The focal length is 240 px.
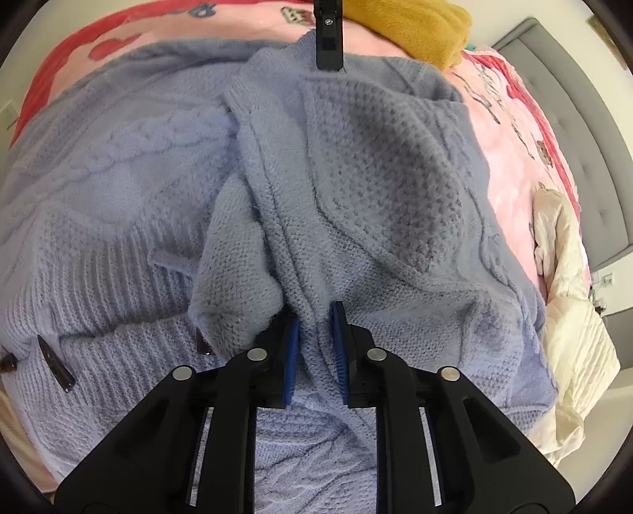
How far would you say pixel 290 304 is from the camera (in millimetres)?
118

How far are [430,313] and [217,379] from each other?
121mm

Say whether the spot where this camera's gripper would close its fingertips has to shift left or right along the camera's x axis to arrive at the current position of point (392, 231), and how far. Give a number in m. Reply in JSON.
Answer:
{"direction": "right", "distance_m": 0.044}

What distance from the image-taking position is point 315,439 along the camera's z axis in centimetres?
12.0

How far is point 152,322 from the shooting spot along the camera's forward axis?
4.36 inches

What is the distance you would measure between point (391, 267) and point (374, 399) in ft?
0.262

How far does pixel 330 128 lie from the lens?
0.139 meters

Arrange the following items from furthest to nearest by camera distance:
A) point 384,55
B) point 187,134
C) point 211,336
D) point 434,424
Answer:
1. point 384,55
2. point 187,134
3. point 211,336
4. point 434,424

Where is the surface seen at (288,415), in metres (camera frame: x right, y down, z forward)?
(-0.015, 0.097, 0.120)

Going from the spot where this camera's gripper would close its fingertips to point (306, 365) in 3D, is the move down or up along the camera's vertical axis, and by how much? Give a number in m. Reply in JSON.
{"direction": "down", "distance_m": 0.023}

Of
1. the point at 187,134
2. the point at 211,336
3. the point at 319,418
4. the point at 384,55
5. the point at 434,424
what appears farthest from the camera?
the point at 384,55

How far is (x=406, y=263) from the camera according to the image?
0.131 meters

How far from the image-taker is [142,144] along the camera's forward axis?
0.440 ft

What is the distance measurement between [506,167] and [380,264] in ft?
1.493

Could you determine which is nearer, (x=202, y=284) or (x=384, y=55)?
(x=202, y=284)

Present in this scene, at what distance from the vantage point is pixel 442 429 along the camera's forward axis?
0.049 m

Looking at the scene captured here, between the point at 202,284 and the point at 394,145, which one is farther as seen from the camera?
the point at 394,145

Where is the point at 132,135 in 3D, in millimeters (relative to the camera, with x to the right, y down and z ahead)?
(-140, -89, 133)

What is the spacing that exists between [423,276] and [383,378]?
0.255 ft

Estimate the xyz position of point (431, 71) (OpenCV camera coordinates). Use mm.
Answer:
(137, -209, 202)

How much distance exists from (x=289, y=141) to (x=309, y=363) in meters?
0.127

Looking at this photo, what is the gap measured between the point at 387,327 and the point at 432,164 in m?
0.097

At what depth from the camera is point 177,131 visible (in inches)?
5.67

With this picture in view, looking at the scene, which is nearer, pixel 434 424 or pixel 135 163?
pixel 434 424

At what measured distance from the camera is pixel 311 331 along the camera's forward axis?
0.378 ft

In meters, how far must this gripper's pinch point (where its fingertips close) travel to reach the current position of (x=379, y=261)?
0.047

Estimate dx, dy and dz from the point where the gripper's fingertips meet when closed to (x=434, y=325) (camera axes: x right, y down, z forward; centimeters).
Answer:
(7.2, 0.9, 0.1)
